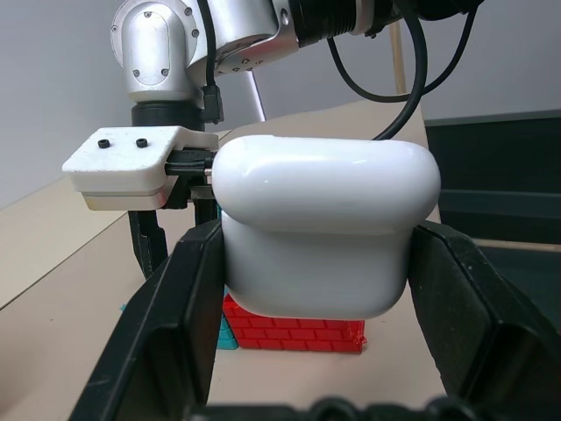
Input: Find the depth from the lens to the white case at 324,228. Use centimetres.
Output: 7.8 cm
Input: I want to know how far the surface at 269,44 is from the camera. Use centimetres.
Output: 23.2 cm
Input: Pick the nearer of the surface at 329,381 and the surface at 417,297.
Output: the surface at 417,297
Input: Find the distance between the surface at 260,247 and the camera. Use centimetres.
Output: 8.5 cm
